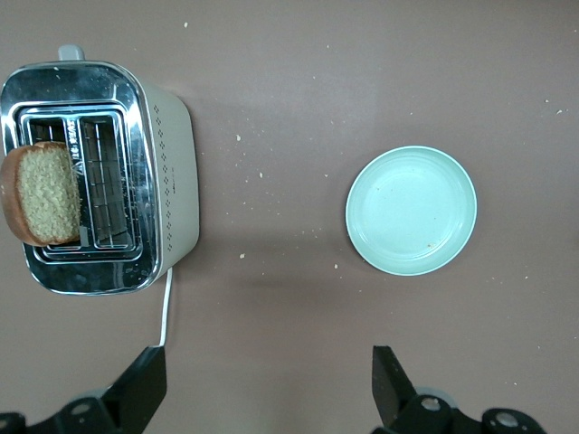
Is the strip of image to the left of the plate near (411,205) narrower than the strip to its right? no
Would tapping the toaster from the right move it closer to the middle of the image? no
